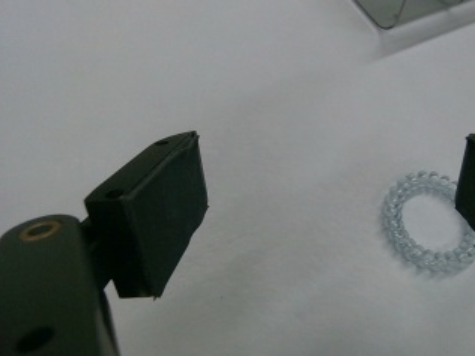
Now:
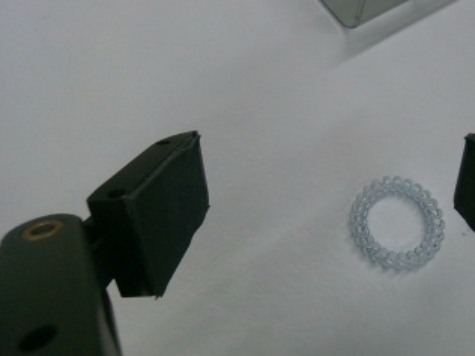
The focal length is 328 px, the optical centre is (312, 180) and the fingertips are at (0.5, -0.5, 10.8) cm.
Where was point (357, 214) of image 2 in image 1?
[391, 206]
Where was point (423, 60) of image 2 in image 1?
[458, 66]
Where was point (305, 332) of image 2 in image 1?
[326, 334]
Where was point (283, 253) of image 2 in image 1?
[306, 242]
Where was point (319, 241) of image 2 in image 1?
[347, 232]
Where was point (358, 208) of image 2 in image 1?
[392, 199]
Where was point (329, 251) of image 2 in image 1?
[358, 245]
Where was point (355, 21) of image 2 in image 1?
[393, 21]
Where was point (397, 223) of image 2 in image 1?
[433, 221]
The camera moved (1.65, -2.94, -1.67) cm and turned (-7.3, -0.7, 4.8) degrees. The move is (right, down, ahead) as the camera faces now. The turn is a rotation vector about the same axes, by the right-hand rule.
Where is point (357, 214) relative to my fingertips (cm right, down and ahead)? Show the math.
Same point in image 1: (391, 206)
Lens distortion: small
Corrected for the turn = (391, 206) rotated by (7.3, 0.7, -4.8) degrees = (395, 157)
Parallax in y = 157 - 214 = -57 px
Pixels from centre = 157 - 180 = -23 px
Depth = (focal length * move down - pixels from centre * move ahead) / parallax = (328 * (-2.94) - (-23) * (-1.67)) / (-57) = (-964.32 - 38.41) / (-57) = -1002.73 / (-57) = 17.6 cm
Right of the camera = (x - centre x) * depth / focal length = (357 - 312) * 17.6 / 328 = 2.4 cm
Down from the camera = (y - centre y) * depth / focal length = (214 - 180) * 17.6 / 328 = 1.8 cm
From the fingertips = (right, down, depth) - fingertips = (2.4, 1.8, 17.6) - (0.5, -0.5, 10.8) = (1.9, 2.3, 6.8) cm
Between the fingers? no
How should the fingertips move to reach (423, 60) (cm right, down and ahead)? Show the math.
Same point in image 1: (458, 66)
Lens distortion: small
Corrected for the turn = (458, 66) rotated by (7.3, 0.7, -4.8) degrees = (459, 3)
Parallax in y = 3 - 60 = -57 px
Pixels from centre = 3 - 180 = -177 px
Depth = (focal length * move down - pixels from centre * move ahead) / parallax = (328 * (-2.94) - (-177) * (-1.67)) / (-57) = (-964.32 - 295.59) / (-57) = -1259.91 / (-57) = 22.1 cm
Right of the camera = (x - centre x) * depth / focal length = (423 - 312) * 22.1 / 328 = 7.5 cm
Down from the camera = (y - centre y) * depth / focal length = (60 - 180) * 22.1 / 328 = -8.1 cm
From the fingertips = (right, down, depth) - fingertips = (7.5, -8.1, 22.1) - (0.5, -0.5, 10.8) = (7.0, -7.6, 11.3) cm
Between the fingers? no
